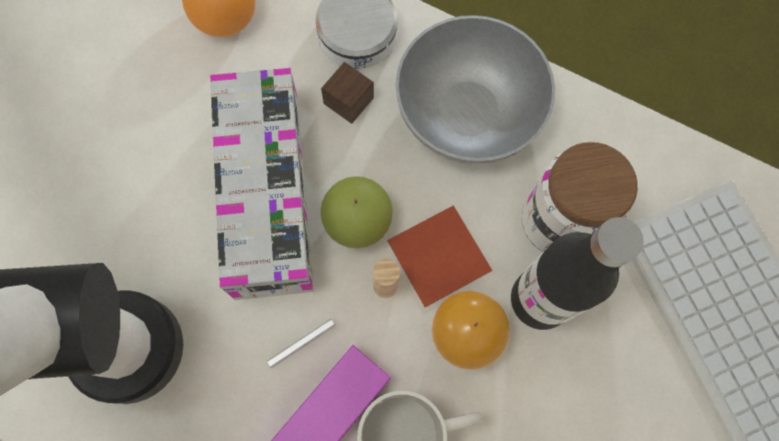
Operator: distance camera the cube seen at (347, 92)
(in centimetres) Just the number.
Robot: 70.0
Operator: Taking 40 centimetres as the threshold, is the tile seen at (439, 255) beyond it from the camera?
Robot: Yes
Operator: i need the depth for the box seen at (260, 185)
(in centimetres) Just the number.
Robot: 63.7
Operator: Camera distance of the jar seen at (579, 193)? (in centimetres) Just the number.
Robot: 59.0
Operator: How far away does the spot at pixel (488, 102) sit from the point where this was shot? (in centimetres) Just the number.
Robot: 73.7
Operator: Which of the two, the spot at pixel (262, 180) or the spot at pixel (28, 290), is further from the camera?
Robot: spot at pixel (262, 180)
